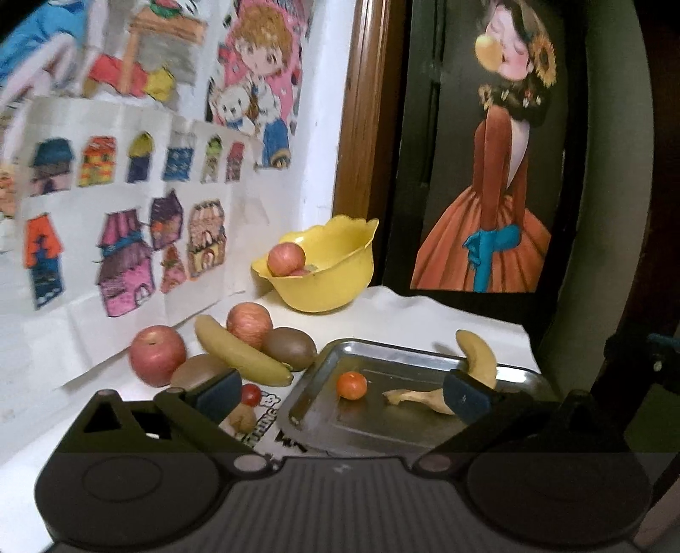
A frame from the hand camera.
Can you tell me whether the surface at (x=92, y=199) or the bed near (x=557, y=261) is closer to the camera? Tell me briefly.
I don't see a bed.
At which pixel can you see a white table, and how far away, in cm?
(x=408, y=315), 55.9 centimeters
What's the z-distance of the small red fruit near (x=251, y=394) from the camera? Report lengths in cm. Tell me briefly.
Its depth is about 29.6 centimeters.
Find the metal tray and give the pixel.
(x=323, y=362)
